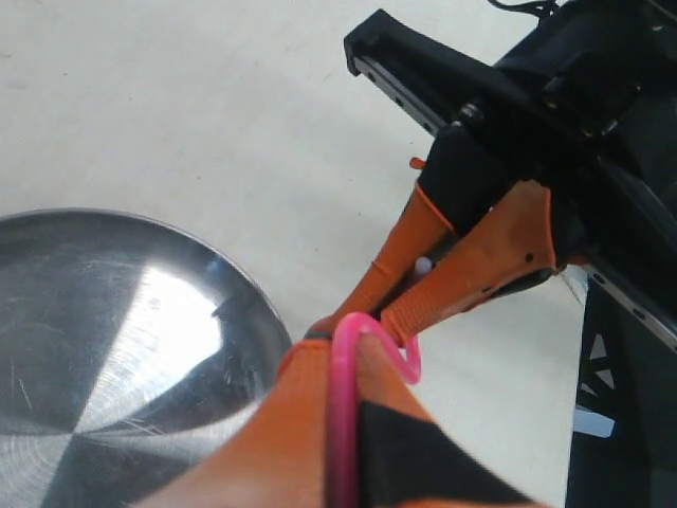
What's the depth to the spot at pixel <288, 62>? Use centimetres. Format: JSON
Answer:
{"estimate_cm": 44}
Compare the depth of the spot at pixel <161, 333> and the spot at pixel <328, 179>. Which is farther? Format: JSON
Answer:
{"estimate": "spot at pixel <328, 179>"}
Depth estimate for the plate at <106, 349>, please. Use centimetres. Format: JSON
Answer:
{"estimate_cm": 31}
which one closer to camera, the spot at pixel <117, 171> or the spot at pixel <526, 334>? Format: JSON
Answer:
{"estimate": "spot at pixel <117, 171>"}
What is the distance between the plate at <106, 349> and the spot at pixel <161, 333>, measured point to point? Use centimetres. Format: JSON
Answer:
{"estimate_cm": 3}
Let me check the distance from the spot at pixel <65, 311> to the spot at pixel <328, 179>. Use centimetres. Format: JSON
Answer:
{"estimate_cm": 20}
